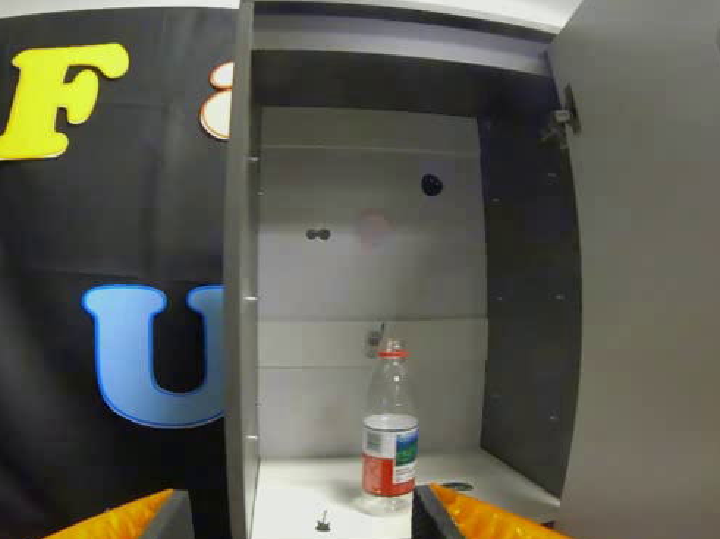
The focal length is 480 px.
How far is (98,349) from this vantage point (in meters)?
0.739

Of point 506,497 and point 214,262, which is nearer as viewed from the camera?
point 506,497

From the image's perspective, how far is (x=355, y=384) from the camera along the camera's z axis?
695 millimetres

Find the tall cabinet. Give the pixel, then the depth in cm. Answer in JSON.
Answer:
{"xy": [244, 325], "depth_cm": 41.1}

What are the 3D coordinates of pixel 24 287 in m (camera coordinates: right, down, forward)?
(-0.627, 0.039, 0.719)

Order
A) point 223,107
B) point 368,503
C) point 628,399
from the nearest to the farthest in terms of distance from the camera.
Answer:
point 628,399
point 368,503
point 223,107

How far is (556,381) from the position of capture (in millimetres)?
519

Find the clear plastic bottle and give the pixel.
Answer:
(390,435)

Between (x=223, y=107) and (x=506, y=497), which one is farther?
(x=223, y=107)

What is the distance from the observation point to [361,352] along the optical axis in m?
0.699

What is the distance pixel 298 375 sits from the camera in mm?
680

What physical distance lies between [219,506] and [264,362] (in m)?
0.392

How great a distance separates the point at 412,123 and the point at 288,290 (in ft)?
1.247

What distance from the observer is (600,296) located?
0.435 metres

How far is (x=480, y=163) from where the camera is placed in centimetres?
77.0

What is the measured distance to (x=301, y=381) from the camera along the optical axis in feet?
2.231

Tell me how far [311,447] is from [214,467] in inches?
9.60

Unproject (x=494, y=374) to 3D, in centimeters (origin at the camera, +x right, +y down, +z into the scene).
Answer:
(21.2, 18.2, 69.1)

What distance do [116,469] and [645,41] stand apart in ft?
3.504
